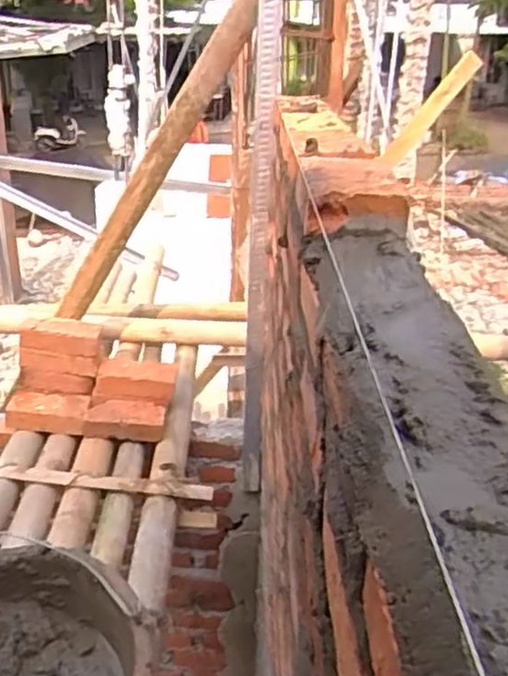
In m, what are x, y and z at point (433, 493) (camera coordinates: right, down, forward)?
(0.067, 0.058, 0.265)

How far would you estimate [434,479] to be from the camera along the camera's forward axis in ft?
0.909

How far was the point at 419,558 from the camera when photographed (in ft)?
0.766

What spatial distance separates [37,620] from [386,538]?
25.78 inches

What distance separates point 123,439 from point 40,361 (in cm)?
23.8

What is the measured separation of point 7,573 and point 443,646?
27.78 inches

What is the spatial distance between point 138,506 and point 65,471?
14.5cm

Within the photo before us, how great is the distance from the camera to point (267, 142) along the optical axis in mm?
1187

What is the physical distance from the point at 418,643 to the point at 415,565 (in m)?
0.026

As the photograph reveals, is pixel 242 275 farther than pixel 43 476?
Yes

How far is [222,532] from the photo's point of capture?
5.127ft

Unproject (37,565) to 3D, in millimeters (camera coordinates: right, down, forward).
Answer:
(-253, 266, 799)

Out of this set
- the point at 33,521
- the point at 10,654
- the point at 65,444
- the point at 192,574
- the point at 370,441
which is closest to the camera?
the point at 370,441

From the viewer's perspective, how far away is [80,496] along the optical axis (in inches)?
46.13

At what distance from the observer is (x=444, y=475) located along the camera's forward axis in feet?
0.915

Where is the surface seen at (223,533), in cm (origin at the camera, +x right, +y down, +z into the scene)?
(-6.8, 43.8, 155.7)

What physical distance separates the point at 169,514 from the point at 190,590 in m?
0.628

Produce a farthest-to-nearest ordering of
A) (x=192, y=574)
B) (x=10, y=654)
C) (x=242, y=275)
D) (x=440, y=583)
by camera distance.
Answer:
(x=242, y=275), (x=192, y=574), (x=10, y=654), (x=440, y=583)

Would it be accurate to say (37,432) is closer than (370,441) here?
No

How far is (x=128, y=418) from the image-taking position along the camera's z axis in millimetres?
1347

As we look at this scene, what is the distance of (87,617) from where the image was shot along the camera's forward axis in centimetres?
80.2

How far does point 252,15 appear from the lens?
1.138 meters

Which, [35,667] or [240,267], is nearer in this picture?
[35,667]
